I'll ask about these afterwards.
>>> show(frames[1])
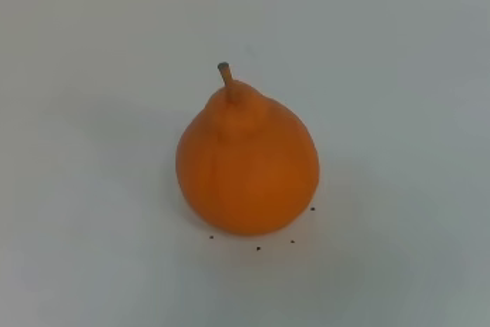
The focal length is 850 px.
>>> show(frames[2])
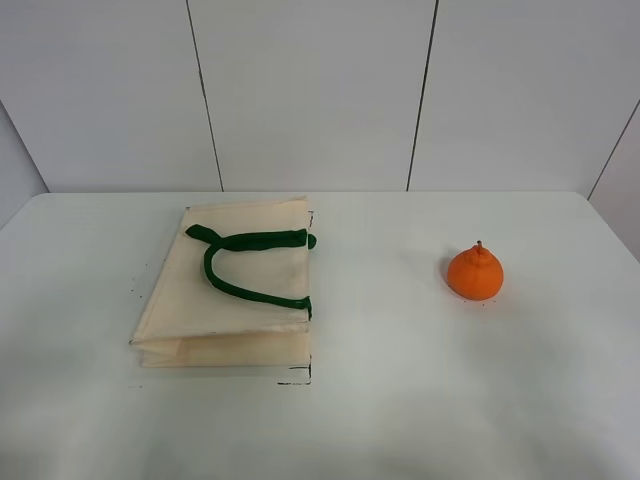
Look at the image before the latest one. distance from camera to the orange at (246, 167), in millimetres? 462 mm.
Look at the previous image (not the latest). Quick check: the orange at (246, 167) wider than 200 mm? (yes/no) No.
